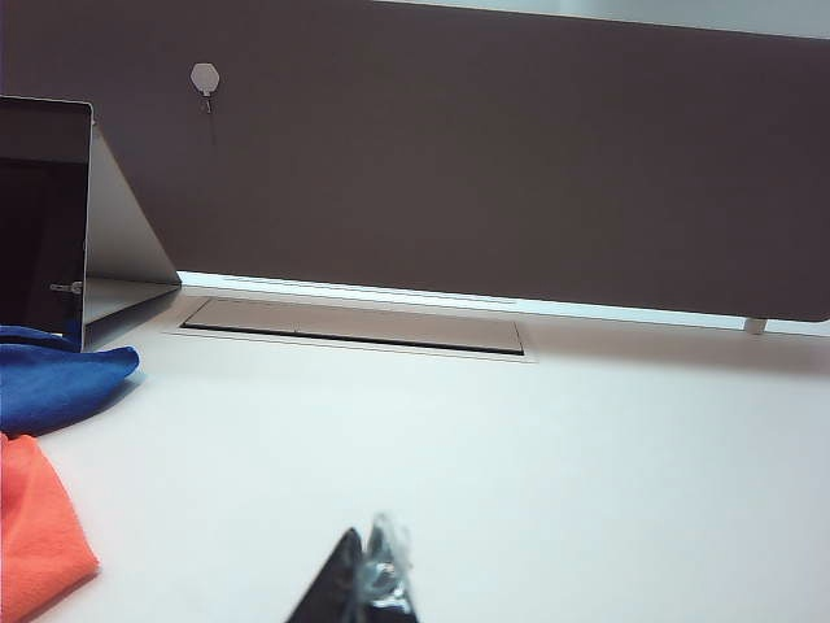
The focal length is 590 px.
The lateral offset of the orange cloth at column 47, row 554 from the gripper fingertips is 189mm to the left.
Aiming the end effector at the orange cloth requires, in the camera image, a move down.
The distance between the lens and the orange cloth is 307mm.
